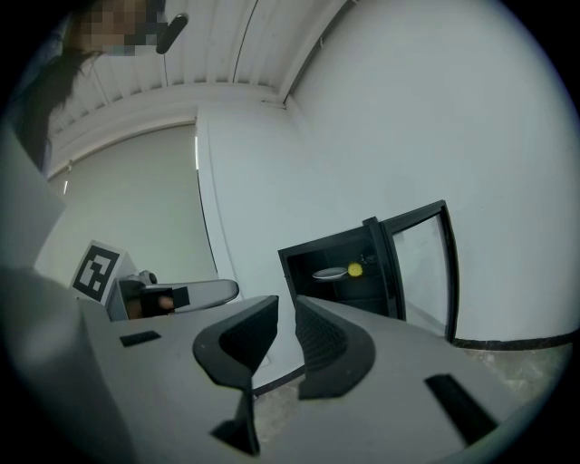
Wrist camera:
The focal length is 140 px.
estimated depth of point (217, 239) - 80cm
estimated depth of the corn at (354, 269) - 43cm
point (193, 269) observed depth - 86cm
